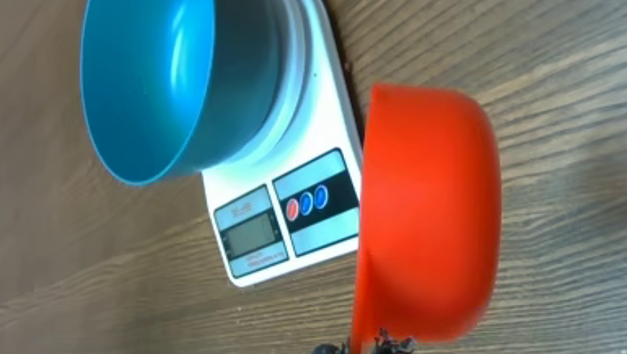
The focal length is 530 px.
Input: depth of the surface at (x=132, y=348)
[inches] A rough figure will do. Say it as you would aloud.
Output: Twenty-two inches.
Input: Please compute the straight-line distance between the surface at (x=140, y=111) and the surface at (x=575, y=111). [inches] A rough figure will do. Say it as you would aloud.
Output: Twelve inches.
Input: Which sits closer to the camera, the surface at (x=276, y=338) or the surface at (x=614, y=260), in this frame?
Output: The surface at (x=614, y=260).
